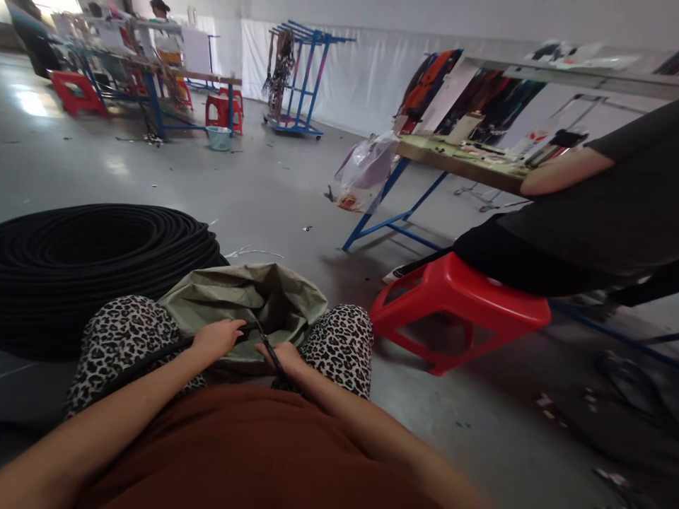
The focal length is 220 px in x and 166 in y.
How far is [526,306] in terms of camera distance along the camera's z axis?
740mm

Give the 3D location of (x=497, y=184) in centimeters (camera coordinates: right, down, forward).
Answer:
(48.4, -29.7, 81.7)

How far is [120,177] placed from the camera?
4.201ft

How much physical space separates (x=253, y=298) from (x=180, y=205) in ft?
3.824

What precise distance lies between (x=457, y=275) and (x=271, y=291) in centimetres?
62.8

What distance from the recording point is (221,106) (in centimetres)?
236.8

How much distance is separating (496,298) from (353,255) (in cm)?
82.3

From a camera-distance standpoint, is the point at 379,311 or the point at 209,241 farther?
the point at 379,311

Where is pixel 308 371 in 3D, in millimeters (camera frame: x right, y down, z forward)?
(-55, 265, 379)

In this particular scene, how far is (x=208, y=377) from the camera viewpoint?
0.619 metres

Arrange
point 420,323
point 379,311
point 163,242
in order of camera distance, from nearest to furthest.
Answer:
point 163,242
point 379,311
point 420,323

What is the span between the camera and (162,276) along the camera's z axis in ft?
1.963

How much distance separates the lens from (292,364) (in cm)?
39.1

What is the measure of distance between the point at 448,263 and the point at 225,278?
2.522ft

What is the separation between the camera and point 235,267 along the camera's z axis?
70.2cm

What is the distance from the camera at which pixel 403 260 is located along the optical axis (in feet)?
5.192

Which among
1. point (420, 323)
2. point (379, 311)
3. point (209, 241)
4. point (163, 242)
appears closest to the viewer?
point (163, 242)

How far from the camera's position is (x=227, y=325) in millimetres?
413

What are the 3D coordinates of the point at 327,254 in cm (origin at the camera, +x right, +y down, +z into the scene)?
(-8.3, -0.2, 137.6)

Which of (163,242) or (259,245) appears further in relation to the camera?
(259,245)

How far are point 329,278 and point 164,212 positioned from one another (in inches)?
34.40

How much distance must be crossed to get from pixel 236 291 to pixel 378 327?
0.585 meters
